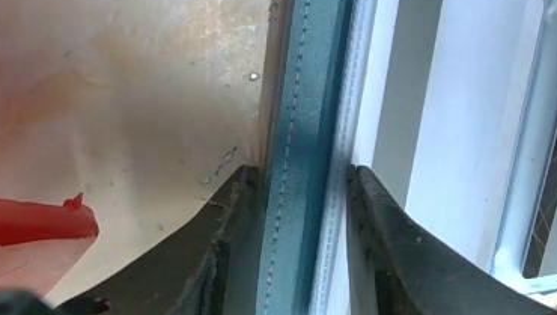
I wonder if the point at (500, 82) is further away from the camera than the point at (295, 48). yes
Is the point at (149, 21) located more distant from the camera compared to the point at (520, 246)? no
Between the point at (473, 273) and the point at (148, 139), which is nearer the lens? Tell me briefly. The point at (473, 273), it seems.
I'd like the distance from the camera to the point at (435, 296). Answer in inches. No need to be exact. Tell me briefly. Maybe 3 inches.
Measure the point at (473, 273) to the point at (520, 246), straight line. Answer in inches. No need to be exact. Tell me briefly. ~4 inches
